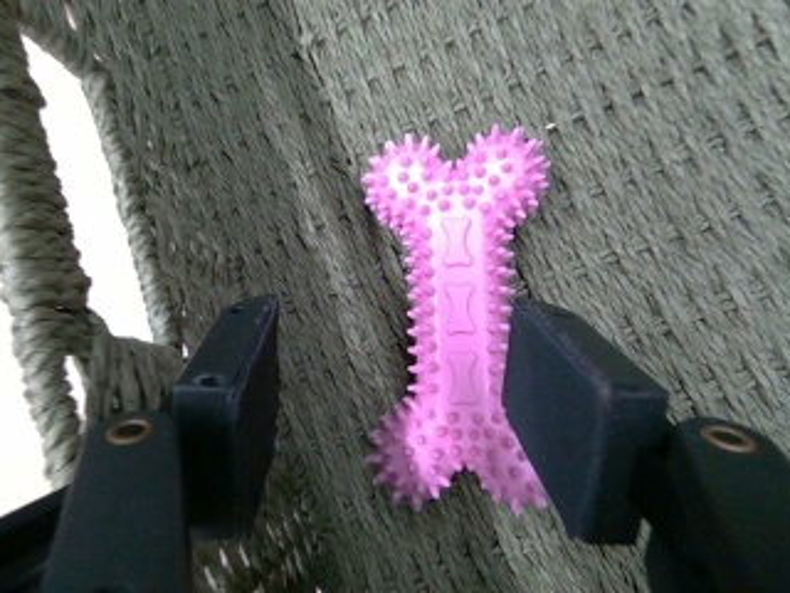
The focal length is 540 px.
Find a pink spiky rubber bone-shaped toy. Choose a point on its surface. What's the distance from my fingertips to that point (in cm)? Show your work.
Where the fingertips would meet: at (382, 327), depth ≈ 11.2 cm
Pink spiky rubber bone-shaped toy: at (450, 203), depth ≈ 16.7 cm
Ahead = object depth - fingertip depth = 16.7 - 11.2 = 5.5 cm
Right of the fingertips ≈ 2.6 cm
Down from the fingertips ≈ -3.5 cm
Straight-line distance = √(ahead² + right² + down²) = √(5.5² + 2.6² + (-3.5)²) = 7.0 cm
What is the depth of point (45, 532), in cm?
6.3
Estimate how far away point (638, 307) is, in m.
0.18
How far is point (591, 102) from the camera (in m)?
0.19
